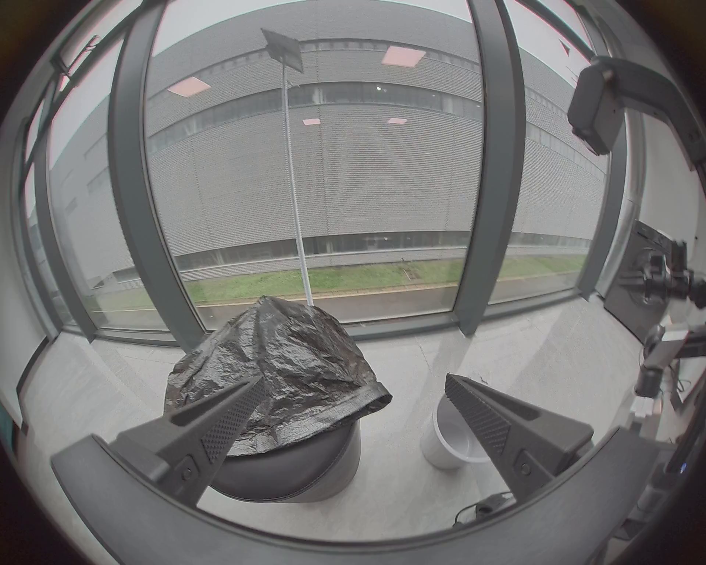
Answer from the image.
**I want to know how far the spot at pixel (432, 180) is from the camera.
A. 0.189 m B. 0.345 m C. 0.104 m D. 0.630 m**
D. 0.630 m

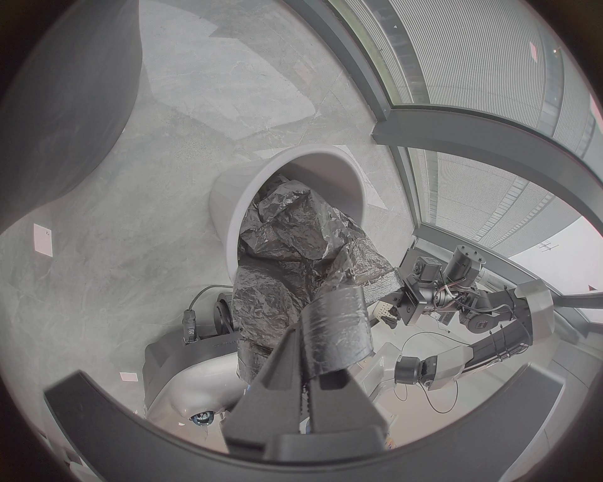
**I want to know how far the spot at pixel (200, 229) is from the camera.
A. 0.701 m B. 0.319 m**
B. 0.319 m

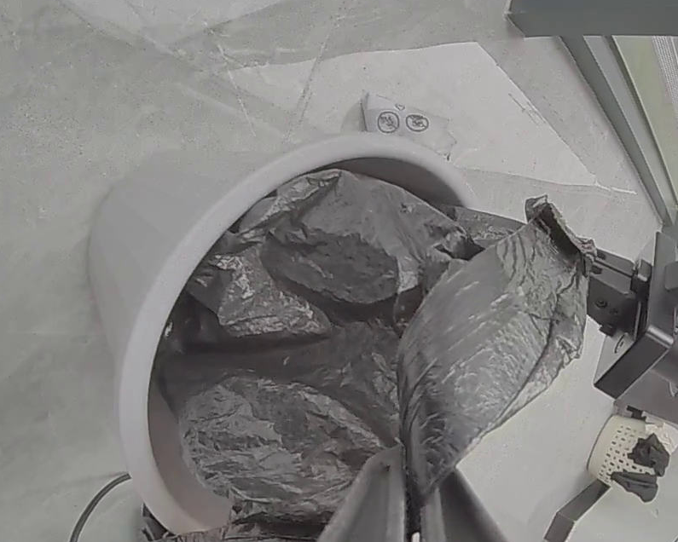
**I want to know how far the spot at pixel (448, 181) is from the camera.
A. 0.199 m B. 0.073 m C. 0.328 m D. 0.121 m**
A. 0.199 m

